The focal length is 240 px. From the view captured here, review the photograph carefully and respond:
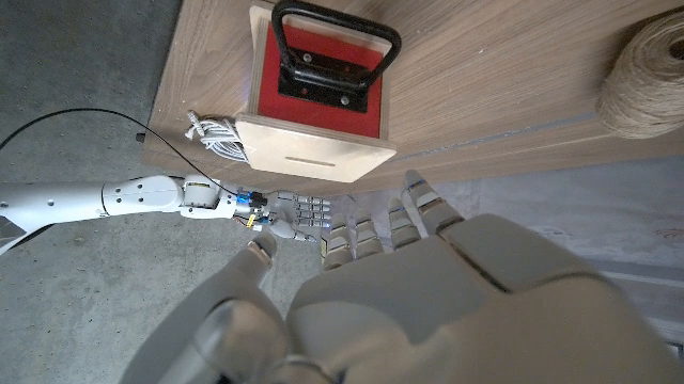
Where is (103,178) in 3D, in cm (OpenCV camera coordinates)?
(-71.9, -5.6, 73.2)

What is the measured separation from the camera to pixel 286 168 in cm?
30.8

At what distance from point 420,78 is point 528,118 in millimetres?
201

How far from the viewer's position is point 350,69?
22.5cm

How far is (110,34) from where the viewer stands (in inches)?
29.57

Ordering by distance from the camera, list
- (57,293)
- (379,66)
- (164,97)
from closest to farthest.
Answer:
(379,66) → (164,97) → (57,293)

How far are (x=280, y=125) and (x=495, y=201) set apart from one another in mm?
659

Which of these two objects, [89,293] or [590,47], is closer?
[590,47]

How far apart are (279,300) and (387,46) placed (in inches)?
42.34

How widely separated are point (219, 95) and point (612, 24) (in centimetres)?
44.4

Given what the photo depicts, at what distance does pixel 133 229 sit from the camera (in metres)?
0.761

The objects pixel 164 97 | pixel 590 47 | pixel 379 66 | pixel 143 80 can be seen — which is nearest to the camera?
pixel 379 66

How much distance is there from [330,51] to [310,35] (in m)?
0.022

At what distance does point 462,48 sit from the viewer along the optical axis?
0.242m

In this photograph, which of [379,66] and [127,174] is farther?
[127,174]

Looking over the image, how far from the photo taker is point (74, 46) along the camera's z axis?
2.296ft

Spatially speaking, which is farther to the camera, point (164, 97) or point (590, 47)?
point (164, 97)

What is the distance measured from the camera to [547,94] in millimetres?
302

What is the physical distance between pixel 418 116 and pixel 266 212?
386 millimetres

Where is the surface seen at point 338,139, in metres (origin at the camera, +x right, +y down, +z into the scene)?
(0.002, -0.048, 0.210)

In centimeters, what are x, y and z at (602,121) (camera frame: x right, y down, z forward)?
(29.6, -7.9, 26.5)

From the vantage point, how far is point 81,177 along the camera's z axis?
703 mm

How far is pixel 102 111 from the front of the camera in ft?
2.368
